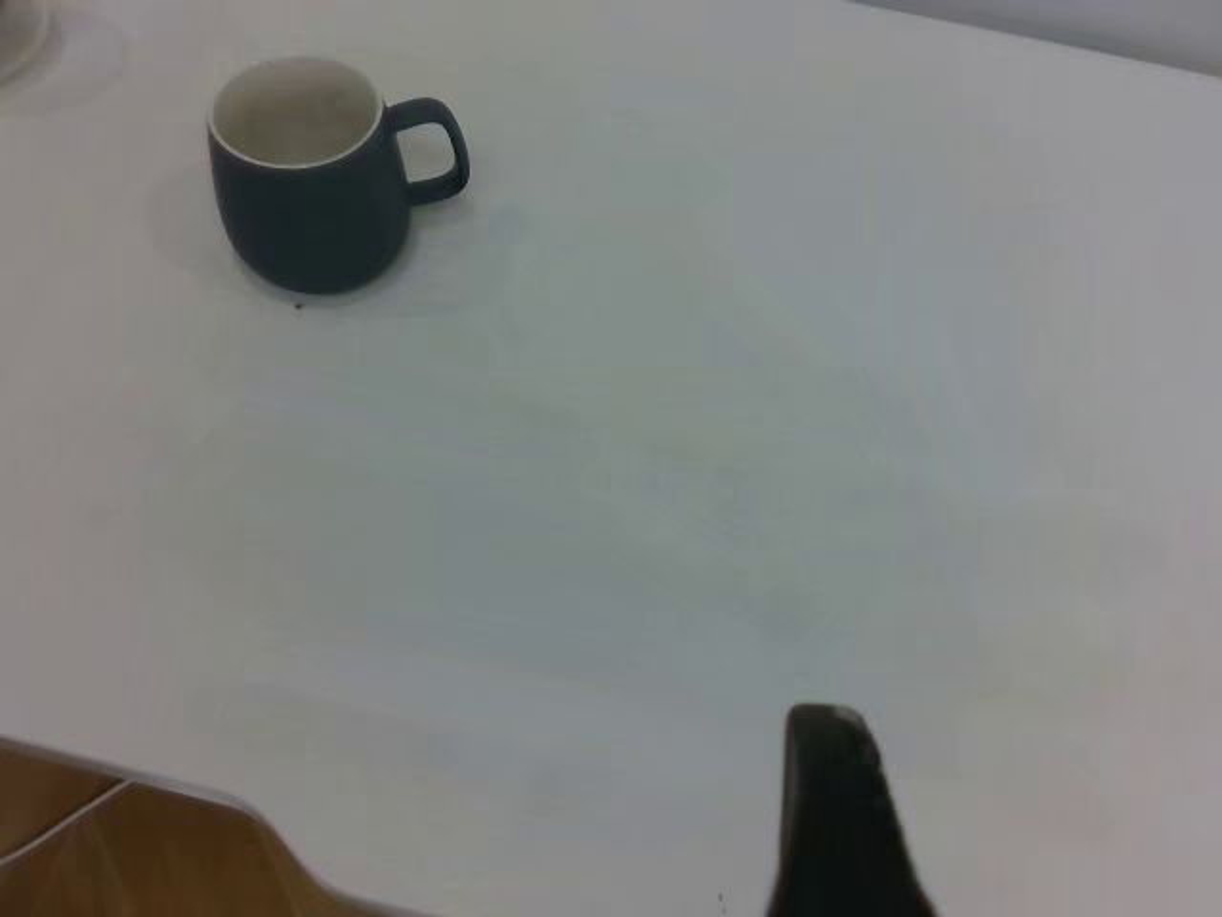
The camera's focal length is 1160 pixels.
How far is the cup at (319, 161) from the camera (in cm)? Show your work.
Physical size ≈ 10.5 cm
Opposite edges: (235, 248), (380, 99)
Size in the image = sqrt((380 - 235)^2 + (248 - 99)^2) = 208 px
Depth = focal length * physical size / size in the image = 1160 * 10.5 / 208 = 58.6 cm
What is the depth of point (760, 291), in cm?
60.7
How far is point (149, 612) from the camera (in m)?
0.502
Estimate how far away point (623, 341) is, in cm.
58.8
